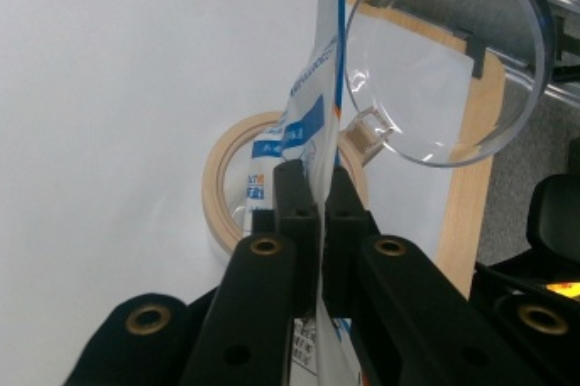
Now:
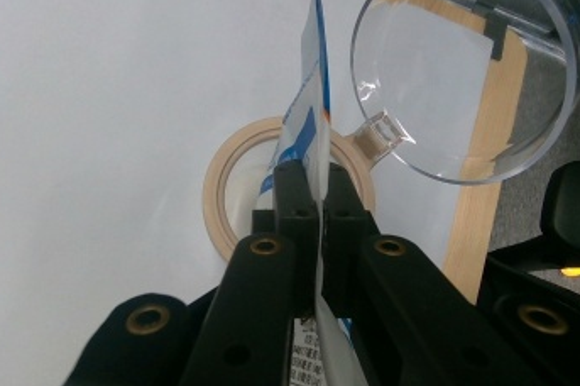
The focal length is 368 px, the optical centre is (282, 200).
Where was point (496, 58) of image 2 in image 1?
[477, 76]
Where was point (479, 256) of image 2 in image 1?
[468, 263]
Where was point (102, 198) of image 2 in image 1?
[101, 199]
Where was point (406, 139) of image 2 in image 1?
[395, 130]
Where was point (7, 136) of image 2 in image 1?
[10, 138]
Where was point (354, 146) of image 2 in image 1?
[348, 141]
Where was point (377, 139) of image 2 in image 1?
[369, 133]
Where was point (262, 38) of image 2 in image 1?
[259, 53]
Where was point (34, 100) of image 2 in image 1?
[38, 105]
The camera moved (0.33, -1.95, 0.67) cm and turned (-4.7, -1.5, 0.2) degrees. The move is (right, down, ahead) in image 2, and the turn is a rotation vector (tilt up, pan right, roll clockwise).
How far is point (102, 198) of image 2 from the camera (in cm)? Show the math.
Match in image 1: (101, 199)
Lens distortion: small
Corrected for the turn = (101, 199) rotated by (4.7, 1.5, -0.2) degrees = (112, 170)
Disparity in y = 170 - 198 = -28 px
Pixels from centre = 170 - 200 = -30 px
Depth = (focal length · move down - pixels from centre · move ahead) / disparity = (368 · (-1.95) - (-30) · 0.67) / (-28) = (-717.6 - (-20.1)) / (-28) = -697.5 / (-28) = 24.9 cm
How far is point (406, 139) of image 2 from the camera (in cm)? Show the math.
Match in image 1: (395, 130)
Lens distortion: small
Corrected for the turn = (395, 130) rotated by (4.7, 1.5, -0.2) degrees = (408, 97)
Disparity in y = 97 - 139 = -42 px
Pixels from centre = 97 - 200 = -103 px
Depth = (focal length · move down - pixels from centre · move ahead) / disparity = (368 · (-1.95) - (-103) · 0.67) / (-42) = (-717.6 - (-69.01)) / (-42) = -648.59 / (-42) = 15.4 cm
